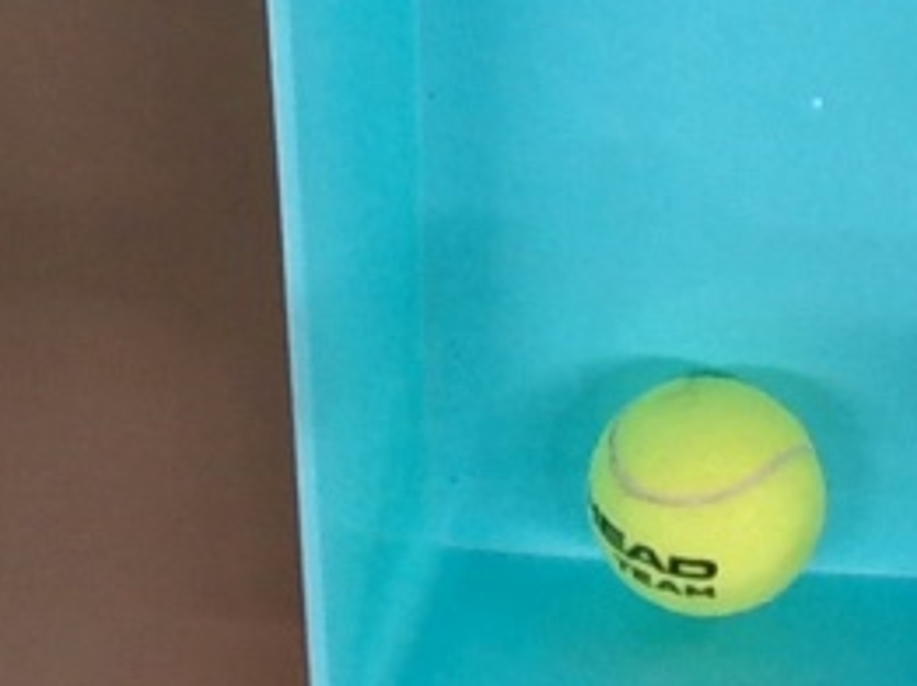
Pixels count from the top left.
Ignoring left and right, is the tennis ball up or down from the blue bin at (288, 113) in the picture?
down
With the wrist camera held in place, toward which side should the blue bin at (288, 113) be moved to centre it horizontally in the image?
right
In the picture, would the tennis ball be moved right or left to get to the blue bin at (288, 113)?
left
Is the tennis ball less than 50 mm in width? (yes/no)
no
